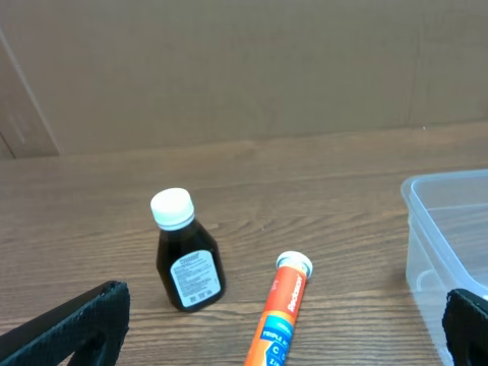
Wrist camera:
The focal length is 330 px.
Input: If this shot were printed on clear film and looked at from the back, would the dark bottle at (188, 260) appear on the right or left of the orange tube?
Output: right
Input: Reading the image from its left edge, does the dark bottle at (188, 260) come later than the orange tube?
Output: no
Input: Rotate this image 180 degrees: would the orange tube then appear lower than the white cap at (173, 207)?
Output: no
Input: Which of the dark bottle at (188, 260) or the orange tube leaves more empty space between itself and the bottom of the image?
Output: the dark bottle
